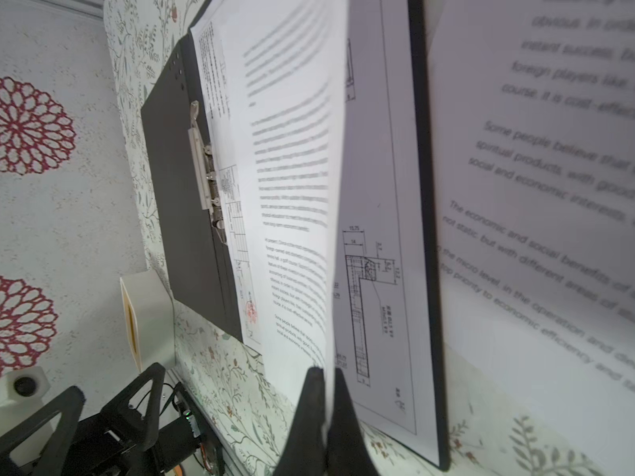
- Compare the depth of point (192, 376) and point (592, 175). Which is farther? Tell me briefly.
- The farther one is point (192, 376).
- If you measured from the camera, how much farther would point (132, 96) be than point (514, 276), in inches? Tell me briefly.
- Point (132, 96) is 14.8 in farther back.
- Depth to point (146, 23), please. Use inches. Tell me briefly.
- That's 14.3 in.
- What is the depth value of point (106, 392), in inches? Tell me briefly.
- Its depth is about 26.5 in.
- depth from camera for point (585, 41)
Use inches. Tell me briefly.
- I'd estimate 3.0 in.
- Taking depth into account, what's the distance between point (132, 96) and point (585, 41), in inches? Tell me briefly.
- It's about 23.6 in.
